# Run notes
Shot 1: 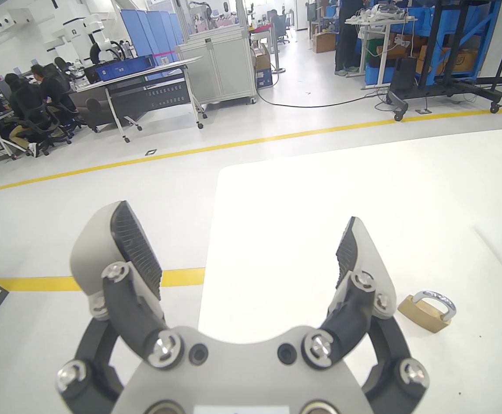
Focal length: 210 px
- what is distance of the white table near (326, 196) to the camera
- roughly 0.40 metres
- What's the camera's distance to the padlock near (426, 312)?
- roughly 0.22 metres
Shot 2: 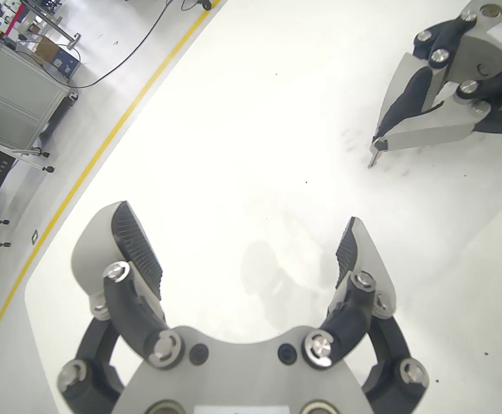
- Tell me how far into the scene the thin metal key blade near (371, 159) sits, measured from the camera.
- roughly 0.19 metres
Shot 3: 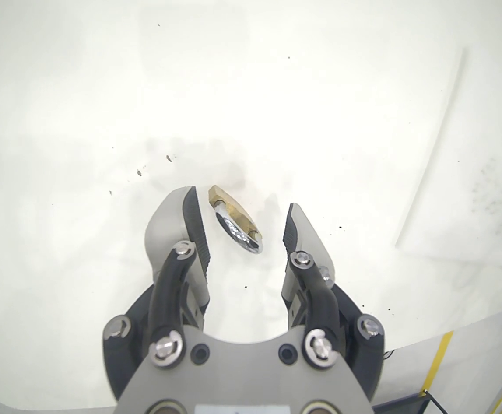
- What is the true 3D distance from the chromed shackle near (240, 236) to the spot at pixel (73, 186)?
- roughly 0.13 metres
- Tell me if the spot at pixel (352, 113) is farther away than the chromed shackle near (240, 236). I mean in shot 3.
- yes
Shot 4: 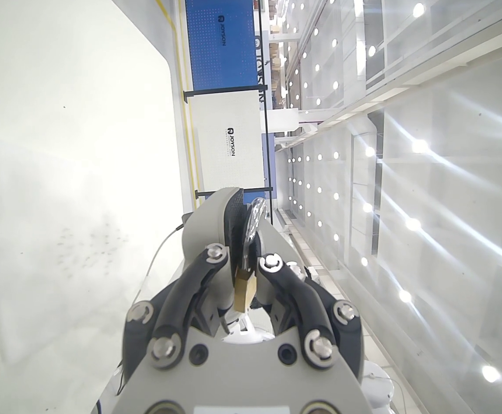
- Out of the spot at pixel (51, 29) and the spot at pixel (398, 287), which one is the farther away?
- the spot at pixel (398, 287)
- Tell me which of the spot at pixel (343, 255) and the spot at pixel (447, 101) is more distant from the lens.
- the spot at pixel (343, 255)
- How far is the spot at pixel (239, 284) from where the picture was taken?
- roughly 0.12 metres
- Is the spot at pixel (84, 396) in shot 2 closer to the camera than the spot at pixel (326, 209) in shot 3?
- yes
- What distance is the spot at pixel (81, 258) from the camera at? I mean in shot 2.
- roughly 0.08 metres
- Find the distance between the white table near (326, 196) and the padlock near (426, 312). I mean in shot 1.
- roughly 0.23 metres
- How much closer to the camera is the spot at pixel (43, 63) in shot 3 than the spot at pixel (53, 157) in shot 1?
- 2.85 metres
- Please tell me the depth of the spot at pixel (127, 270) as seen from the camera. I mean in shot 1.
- roughly 0.07 metres
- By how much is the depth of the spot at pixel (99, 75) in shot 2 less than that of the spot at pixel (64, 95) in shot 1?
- 1.09 metres
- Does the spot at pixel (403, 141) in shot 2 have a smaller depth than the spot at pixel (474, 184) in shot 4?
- yes
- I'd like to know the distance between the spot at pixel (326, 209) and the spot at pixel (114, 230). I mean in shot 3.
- roughly 0.18 metres
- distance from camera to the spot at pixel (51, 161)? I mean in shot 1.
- roughly 2.85 metres
